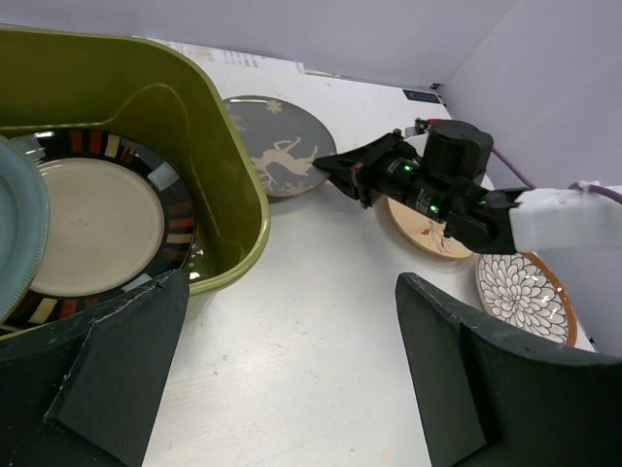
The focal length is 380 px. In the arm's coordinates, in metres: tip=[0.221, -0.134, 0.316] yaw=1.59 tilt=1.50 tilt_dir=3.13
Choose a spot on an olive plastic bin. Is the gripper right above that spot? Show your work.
Olive plastic bin: pixel (228, 195)
Going straight down, the gripper lands at: (175, 412)
Gap right in the picture ≈ 0.000 m
Gap up in the picture ≈ 0.183 m
Picture right, in the arm's axes = (cos(yaw), sin(yaw)) = (cos(1.59), sin(1.59)) = (-0.019, 1.000)
Picture up, in the arm's axes = (-sin(yaw), cos(yaw)) = (-1.000, -0.019)
Move = gap right × picture right + gap up × picture up = 0.000 × (-0.019, 1.000) + 0.183 × (-1.000, -0.019) = (-0.183, -0.003) m
New position = tip + move = (0.221, -0.134) + (-0.183, -0.003) = (0.038, -0.137) m
Distance to move = √((-0.183)² + (-0.003)²) = 0.183 m
Lined up (within 0.02 m)? 0.183 ≥ 0.02, so no
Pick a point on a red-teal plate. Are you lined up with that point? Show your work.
Red-teal plate: pixel (98, 229)
Going straight down, the gripper lands at: (175, 412)
Gap right in the picture ≈ -0.115 m
Gap up in the picture ≈ 0.157 m
Picture right, in the arm's axes = (cos(yaw), sin(yaw)) = (cos(1.59), sin(1.59)) = (-0.019, 1.000)
Picture up, in the arm's axes = (-sin(yaw), cos(yaw)) = (-1.000, -0.019)
Move = gap right × picture right + gap up × picture up = -0.115 × (-0.019, 1.000) + 0.157 × (-1.000, -0.019) = (-0.155, -0.118) m
New position = tip + move = (0.221, -0.134) + (-0.155, -0.118) = (0.066, -0.252) m
Distance to move = √((-0.155)² + (-0.118)²) = 0.195 m
Lined up (within 0.02 m)? 0.195 ≥ 0.02, so no
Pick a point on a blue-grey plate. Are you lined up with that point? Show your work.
Blue-grey plate: pixel (15, 244)
Going straight down, the gripper lands at: (175, 412)
Gap right in the picture ≈ -0.159 m
Gap up in the picture ≈ 0.095 m
Picture right, in the arm's axes = (cos(yaw), sin(yaw)) = (cos(1.59), sin(1.59)) = (-0.019, 1.000)
Picture up, in the arm's axes = (-sin(yaw), cos(yaw)) = (-1.000, -0.019)
Move = gap right × picture right + gap up × picture up = -0.159 × (-0.019, 1.000) + 0.095 × (-1.000, -0.019) = (-0.092, -0.161) m
New position = tip + move = (0.221, -0.134) + (-0.092, -0.161) = (0.129, -0.295) m
Distance to move = √((-0.092)² + (-0.161)²) = 0.185 m
Lined up (within 0.02 m)? 0.185 ≥ 0.02, so no
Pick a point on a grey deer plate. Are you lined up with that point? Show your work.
Grey deer plate: pixel (277, 161)
Going straight down, the gripper lands at: (175, 412)
Gap right in the picture ≈ 0.078 m
Gap up in the picture ≈ 0.352 m
Picture right, in the arm's axes = (cos(yaw), sin(yaw)) = (cos(1.59), sin(1.59)) = (-0.019, 1.000)
Picture up, in the arm's axes = (-sin(yaw), cos(yaw)) = (-1.000, -0.019)
Move = gap right × picture right + gap up × picture up = 0.078 × (-0.019, 1.000) + 0.352 × (-1.000, -0.019) = (-0.353, 0.071) m
New position = tip + move = (0.221, -0.134) + (-0.353, 0.071) = (-0.132, -0.063) m
Distance to move = √((-0.353)² + 0.071²) = 0.360 m
Lined up (within 0.02 m)? 0.360 ≥ 0.02, so no
